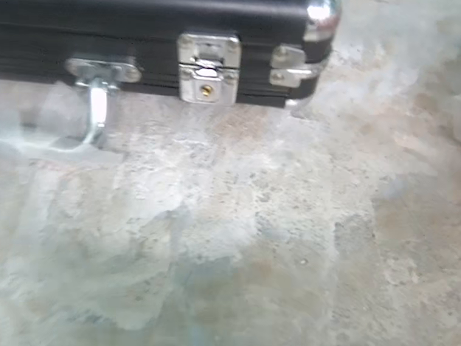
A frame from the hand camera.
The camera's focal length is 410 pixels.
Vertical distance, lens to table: 170 mm
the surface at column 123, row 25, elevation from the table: 49 mm
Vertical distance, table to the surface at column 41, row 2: 56 mm
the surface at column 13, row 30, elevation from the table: 42 mm
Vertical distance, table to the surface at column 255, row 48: 46 mm
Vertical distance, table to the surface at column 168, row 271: 0 mm
